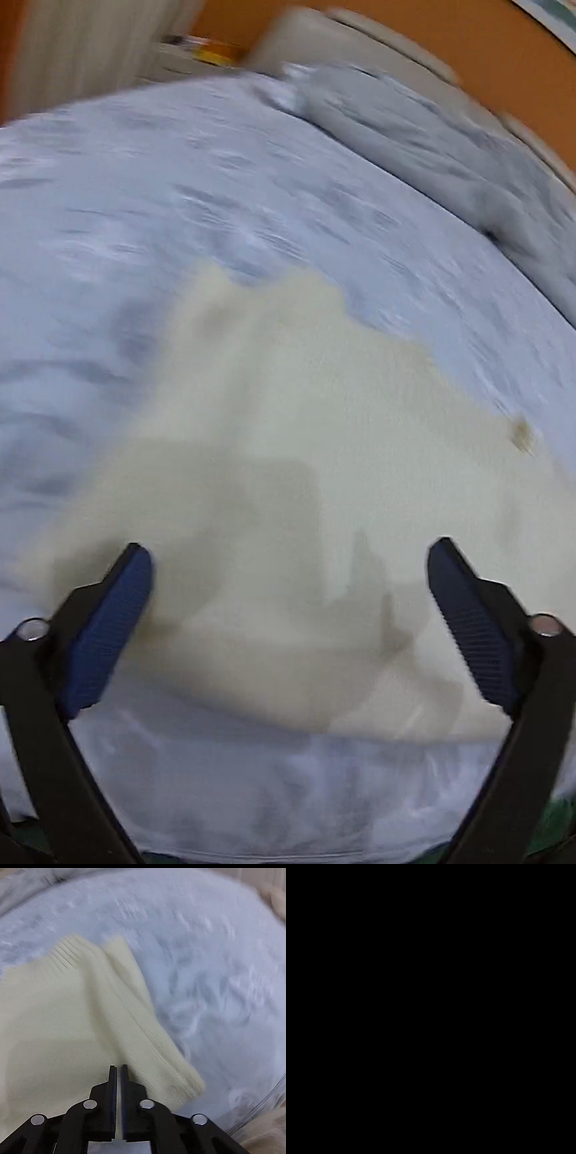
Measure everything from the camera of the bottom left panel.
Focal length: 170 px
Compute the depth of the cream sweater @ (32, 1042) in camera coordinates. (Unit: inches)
It's about 5.8in away.

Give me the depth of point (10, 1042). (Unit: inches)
Roughly 5.8in.

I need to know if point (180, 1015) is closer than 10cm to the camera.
no

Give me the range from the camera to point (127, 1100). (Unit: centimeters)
8.1cm.

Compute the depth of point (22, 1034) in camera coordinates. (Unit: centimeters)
That's 15.2cm.

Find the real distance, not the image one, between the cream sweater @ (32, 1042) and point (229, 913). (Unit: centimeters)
That's roughly 48.2cm.

